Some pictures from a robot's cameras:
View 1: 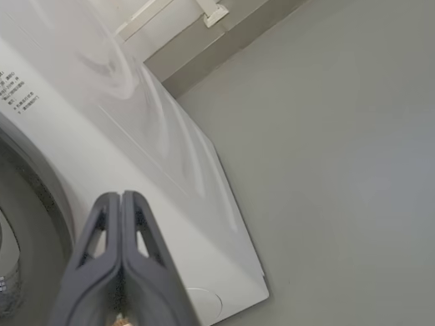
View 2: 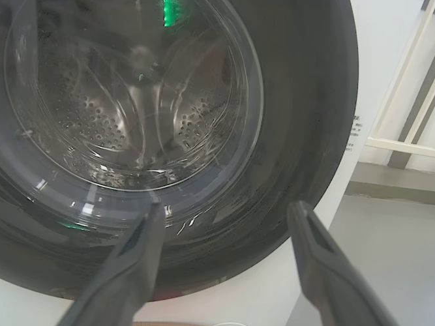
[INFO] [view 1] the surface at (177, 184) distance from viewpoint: 51.6 centimeters
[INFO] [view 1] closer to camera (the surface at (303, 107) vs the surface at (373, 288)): the surface at (373, 288)
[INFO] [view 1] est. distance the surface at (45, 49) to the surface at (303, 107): 59.2 centimeters
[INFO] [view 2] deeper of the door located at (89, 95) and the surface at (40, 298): the surface at (40, 298)
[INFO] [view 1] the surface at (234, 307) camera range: 61.4 centimeters
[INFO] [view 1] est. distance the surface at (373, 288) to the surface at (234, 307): 17.5 centimeters
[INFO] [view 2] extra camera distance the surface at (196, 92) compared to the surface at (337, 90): 5.6 centimeters
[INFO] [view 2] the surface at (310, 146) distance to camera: 34.4 centimeters
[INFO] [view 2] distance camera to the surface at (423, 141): 151.9 centimeters
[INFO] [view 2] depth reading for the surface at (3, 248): 34.5 centimeters
